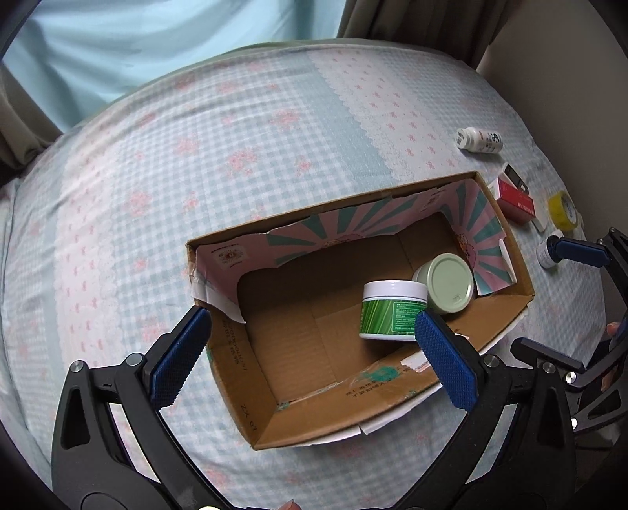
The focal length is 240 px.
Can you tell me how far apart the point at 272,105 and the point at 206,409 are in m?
0.48

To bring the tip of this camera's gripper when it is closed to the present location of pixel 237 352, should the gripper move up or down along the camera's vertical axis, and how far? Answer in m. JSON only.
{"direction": "down", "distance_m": 0.066}

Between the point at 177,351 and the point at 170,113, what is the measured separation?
48.1 centimetres

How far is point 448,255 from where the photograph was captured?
0.26 meters

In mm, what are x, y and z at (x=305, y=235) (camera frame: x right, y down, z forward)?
(-8, -8, 234)

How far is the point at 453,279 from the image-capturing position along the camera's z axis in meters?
0.25

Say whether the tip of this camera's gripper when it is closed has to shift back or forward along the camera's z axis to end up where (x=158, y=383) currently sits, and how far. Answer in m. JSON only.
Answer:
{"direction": "back", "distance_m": 0.070}

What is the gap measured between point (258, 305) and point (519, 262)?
31.5 cm

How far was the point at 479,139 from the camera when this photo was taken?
358mm

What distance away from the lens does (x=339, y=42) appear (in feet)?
1.62

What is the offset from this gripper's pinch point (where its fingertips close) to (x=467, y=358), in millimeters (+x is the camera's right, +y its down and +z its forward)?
(56, 7, -62)

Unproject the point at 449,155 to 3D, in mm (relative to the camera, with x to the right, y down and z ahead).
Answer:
(253, -168, 384)

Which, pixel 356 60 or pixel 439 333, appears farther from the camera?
pixel 356 60

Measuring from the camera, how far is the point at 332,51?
18.72 inches

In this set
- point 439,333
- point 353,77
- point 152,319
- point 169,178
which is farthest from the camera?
point 353,77

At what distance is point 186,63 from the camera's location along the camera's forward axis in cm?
57.6

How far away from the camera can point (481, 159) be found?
39.6 centimetres

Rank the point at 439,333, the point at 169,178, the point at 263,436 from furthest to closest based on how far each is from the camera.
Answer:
the point at 169,178 → the point at 263,436 → the point at 439,333

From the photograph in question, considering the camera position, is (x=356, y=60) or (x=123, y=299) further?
(x=356, y=60)

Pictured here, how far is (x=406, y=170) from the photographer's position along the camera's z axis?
1.173 feet

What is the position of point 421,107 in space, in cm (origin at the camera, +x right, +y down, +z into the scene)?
(23.1, -29.6, 42.8)

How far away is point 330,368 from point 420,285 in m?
0.13

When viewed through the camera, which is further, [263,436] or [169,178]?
[169,178]

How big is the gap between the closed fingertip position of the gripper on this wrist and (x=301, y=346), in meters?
0.14

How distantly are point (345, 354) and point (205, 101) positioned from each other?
498mm

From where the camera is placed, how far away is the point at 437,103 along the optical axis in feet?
1.46

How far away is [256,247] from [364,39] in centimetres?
70.8
